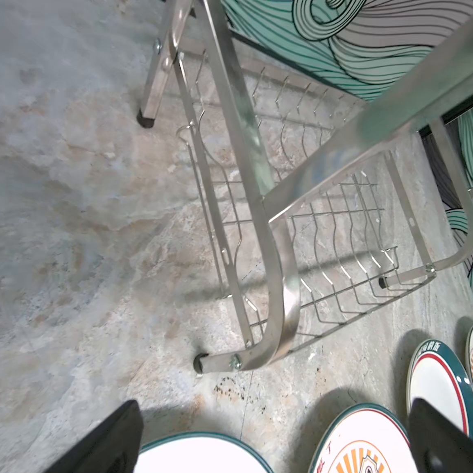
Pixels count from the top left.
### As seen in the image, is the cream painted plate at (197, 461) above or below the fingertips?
In the image, the cream painted plate at (197, 461) is below the fingertips.

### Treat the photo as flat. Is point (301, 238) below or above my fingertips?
Point (301, 238) appears above the fingertips in the photo.

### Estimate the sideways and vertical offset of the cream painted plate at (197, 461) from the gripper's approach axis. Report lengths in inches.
The in-plane displacement from the gripper axis to the cream painted plate at (197, 461) amounts to 2.2 in to the left and 5.3 in down.

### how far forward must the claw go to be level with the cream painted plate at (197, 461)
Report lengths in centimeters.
The along-axis distance from the fingertips to the cream painted plate at (197, 461) works out to 5.8 cm.

